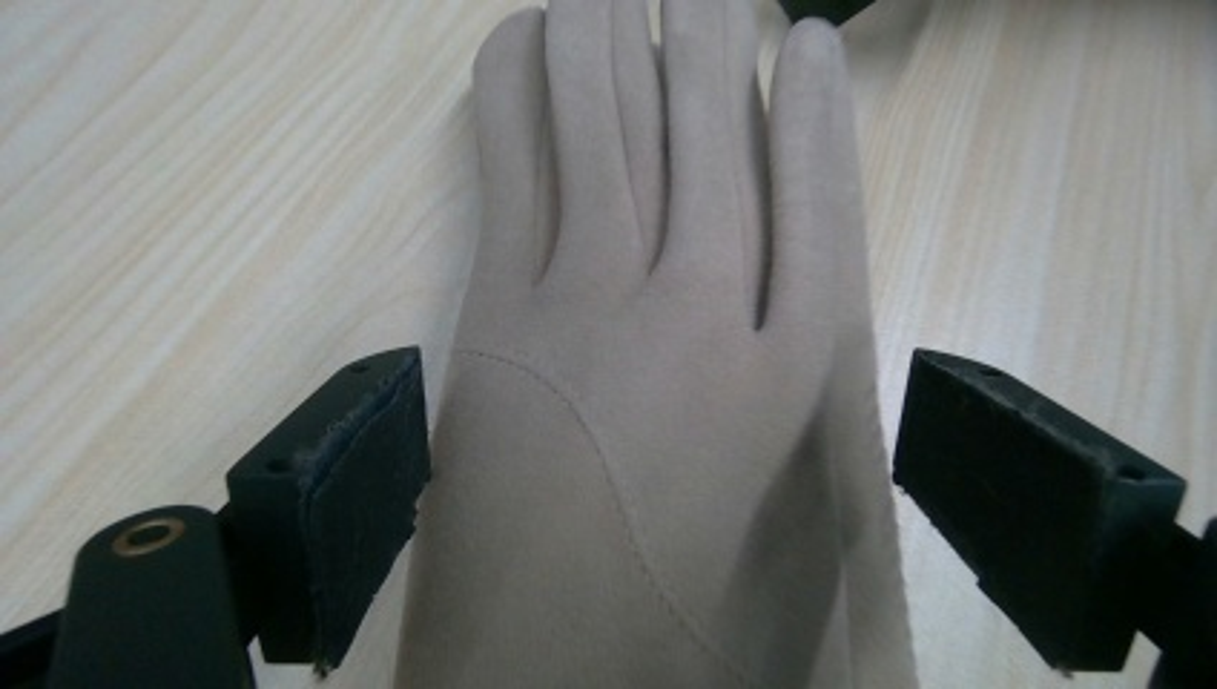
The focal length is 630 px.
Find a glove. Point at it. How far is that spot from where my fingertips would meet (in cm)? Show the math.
Where the fingertips would meet: at (661, 386), depth ≈ 11.4 cm
Glove: at (647, 400), depth ≈ 11.3 cm
Forward = object depth − fingertip depth = 11.3 − 11.4 = -0.1 cm
Right of the fingertips ≈ -0.3 cm
Down from the fingertips ≈ 0.3 cm
Total distance = √(forward² + right² + down²) = √((-0.1)² + (-0.3)² + 0.3²) = 0.4 cm
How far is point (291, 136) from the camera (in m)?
0.168
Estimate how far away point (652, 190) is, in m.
0.152
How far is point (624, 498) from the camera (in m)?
0.100
